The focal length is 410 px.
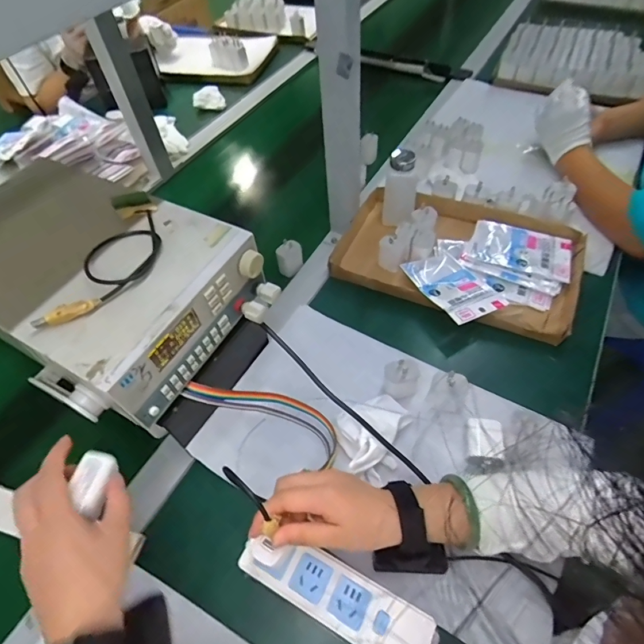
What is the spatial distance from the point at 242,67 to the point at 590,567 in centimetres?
123.1

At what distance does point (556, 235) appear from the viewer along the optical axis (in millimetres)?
669

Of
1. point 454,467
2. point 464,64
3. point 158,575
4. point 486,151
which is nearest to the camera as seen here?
point 158,575

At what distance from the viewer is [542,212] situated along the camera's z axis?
0.664m

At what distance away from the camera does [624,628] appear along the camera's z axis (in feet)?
1.195

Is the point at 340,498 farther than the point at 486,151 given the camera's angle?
No

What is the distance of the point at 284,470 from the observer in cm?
49.0

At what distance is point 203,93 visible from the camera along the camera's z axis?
1.000 meters

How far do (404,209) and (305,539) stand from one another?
1.757ft

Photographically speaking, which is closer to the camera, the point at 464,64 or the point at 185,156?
the point at 185,156

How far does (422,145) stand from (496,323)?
0.402 meters

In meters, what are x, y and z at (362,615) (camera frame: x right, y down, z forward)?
(0.038, 0.274, 0.386)

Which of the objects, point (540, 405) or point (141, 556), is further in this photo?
point (540, 405)

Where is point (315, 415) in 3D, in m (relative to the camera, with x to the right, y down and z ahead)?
(-0.008, 0.114, 0.506)

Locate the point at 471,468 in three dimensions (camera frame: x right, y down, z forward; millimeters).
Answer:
(173, 169, 477)

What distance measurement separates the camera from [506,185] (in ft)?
2.960

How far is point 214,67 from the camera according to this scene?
3.705ft

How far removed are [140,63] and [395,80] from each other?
0.660 m

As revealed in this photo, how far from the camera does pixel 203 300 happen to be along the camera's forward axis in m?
0.411

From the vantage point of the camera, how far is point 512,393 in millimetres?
633

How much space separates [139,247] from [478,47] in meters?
1.111

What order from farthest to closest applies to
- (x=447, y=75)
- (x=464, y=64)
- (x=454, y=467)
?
(x=464, y=64) > (x=447, y=75) > (x=454, y=467)

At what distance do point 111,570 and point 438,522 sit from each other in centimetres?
29.1
